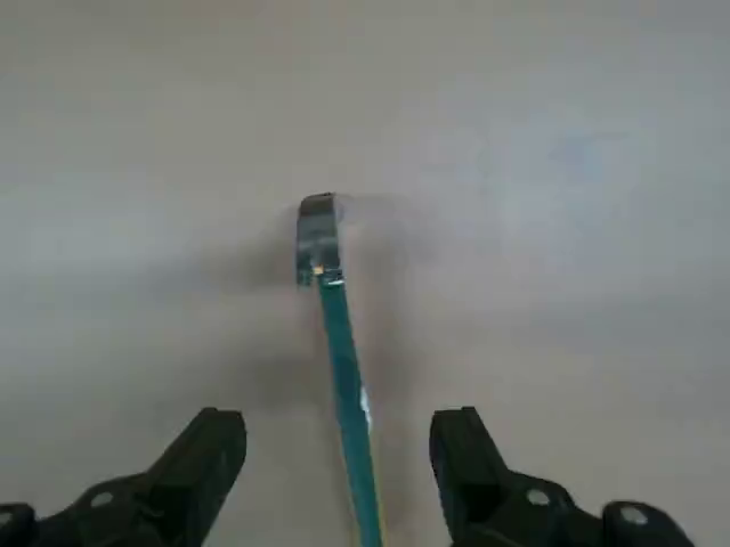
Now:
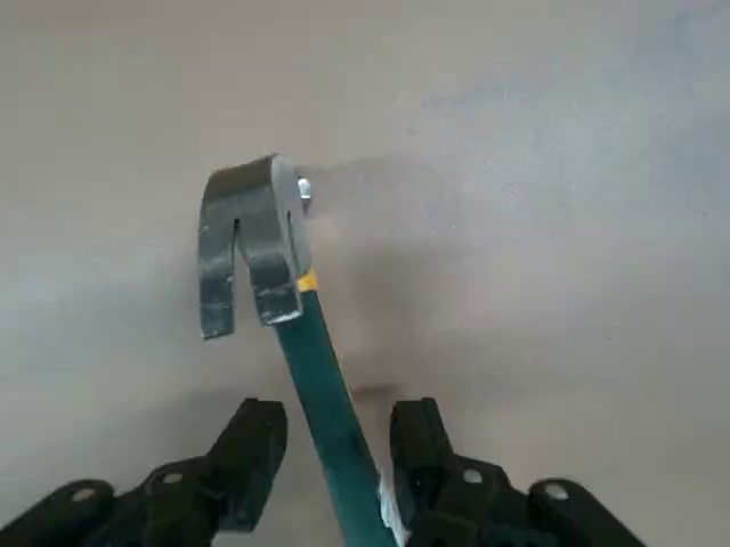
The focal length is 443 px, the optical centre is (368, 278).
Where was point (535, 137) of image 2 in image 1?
[491, 195]
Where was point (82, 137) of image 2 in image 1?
[206, 152]
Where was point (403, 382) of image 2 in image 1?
[388, 335]
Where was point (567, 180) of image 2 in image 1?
[507, 224]
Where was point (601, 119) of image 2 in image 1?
[533, 189]
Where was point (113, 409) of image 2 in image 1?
[201, 328]
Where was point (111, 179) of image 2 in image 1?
[221, 182]
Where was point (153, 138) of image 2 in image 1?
[252, 160]
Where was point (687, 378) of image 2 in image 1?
[562, 356]
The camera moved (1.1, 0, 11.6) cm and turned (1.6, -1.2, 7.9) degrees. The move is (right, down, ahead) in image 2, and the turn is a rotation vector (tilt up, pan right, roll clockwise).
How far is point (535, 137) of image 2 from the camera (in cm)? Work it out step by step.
Match in image 1: (491, 195)
Lens distortion: small
Corrected for the turn = (491, 195) rotated by (-1.6, 1.2, -7.9) degrees = (489, 191)
Shift in y = 191 − 137 = 54 px
Pixels from centre = 191 − 278 = -87 px
Depth = (focal length × move down − pixels from centre × move ahead) ÷ shift = (443 × 0 − (-87) × 11.6) ÷ 54 = (0 − (-1009.2)) ÷ 54 = 1009.2 ÷ 54 = 18.7 cm
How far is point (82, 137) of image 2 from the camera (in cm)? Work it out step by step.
Match in image 1: (206, 152)
Lens distortion: small
Corrected for the turn = (206, 152) rotated by (-1.6, 1.2, -7.9) degrees = (203, 189)
Shift in x = 203 − 82 = 121 px
Pixels from centre = 203 − 368 = -165 px
Depth = (focal length × move right − pixels from centre × move ahead) ÷ shift = (443 × 1.1 − (-165) × 11.6) ÷ 121 = (487.3 − (-1914)) ÷ 121 = 2401.3 ÷ 121 = 19.8 cm
